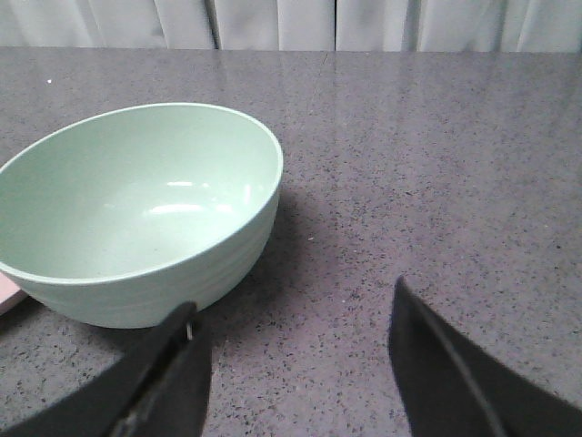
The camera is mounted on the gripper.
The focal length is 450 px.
Measured against the claw, the bowl at (x=138, y=211) lies left.
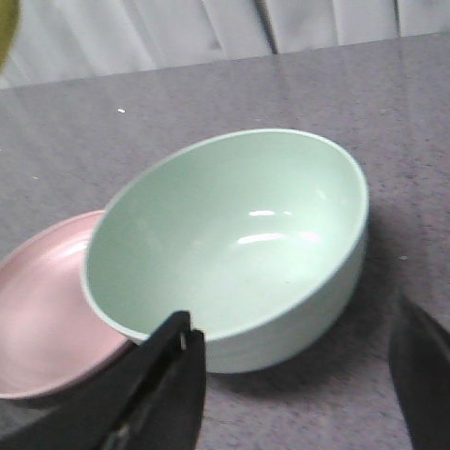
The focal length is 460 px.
Measured against the claw, the plate at (x=49, y=342) lies left.
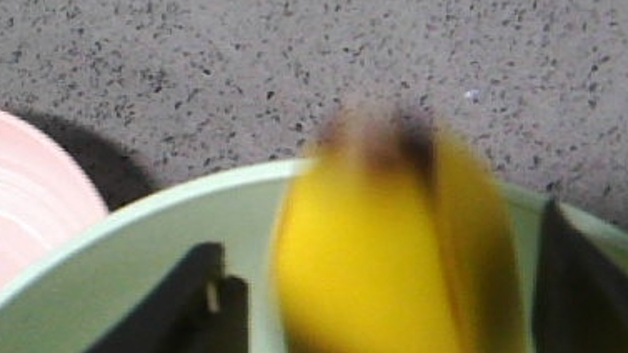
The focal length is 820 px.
Measured against the claw, the bowl at (x=69, y=298) lies left.
